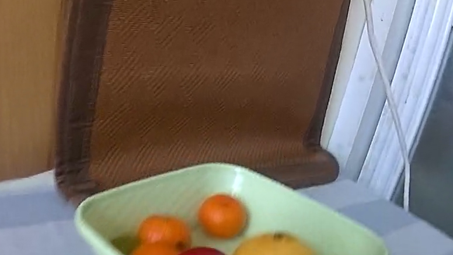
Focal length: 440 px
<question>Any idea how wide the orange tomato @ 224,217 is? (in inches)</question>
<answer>1.6 in.</answer>
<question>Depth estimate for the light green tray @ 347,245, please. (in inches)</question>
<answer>12.6 in.</answer>
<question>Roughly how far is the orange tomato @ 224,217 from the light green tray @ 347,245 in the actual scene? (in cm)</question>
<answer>10.1 cm.</answer>
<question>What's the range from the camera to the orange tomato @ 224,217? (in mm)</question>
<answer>351 mm.</answer>
